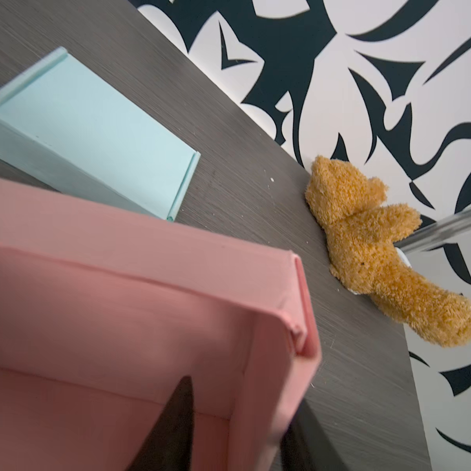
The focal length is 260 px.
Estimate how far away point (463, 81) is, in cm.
44.2
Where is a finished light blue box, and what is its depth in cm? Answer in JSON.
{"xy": [66, 130], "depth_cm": 21.6}
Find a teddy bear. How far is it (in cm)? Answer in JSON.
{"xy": [362, 226], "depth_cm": 39.0}
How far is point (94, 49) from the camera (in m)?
0.33
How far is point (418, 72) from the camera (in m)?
0.44
